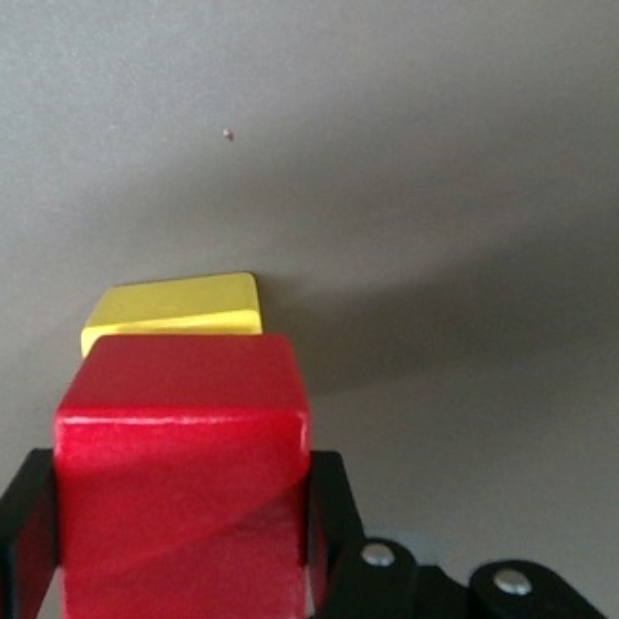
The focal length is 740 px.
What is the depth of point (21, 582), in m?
0.126
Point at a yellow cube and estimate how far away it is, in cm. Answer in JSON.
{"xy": [175, 301], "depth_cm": 22.1}
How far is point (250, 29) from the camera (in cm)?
23.4
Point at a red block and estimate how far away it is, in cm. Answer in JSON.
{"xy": [182, 479], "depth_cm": 15.0}
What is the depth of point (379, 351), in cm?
25.0
